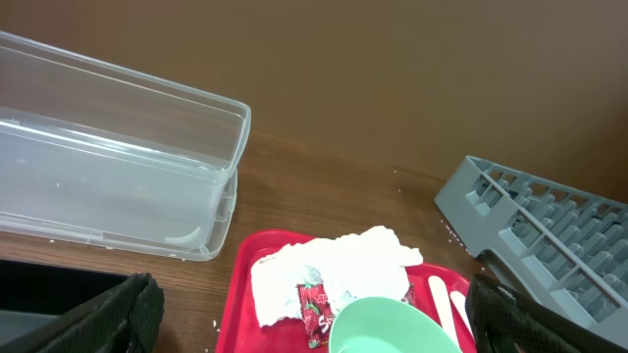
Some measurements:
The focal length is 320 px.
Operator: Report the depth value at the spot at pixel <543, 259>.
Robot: 39.2 cm.
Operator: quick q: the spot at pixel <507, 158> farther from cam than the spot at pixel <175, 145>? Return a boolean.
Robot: True
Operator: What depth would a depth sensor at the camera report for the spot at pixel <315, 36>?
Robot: 53.0 cm.
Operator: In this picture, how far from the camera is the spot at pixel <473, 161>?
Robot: 57.5 cm.
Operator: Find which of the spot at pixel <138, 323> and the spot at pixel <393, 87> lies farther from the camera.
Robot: The spot at pixel <393, 87>.
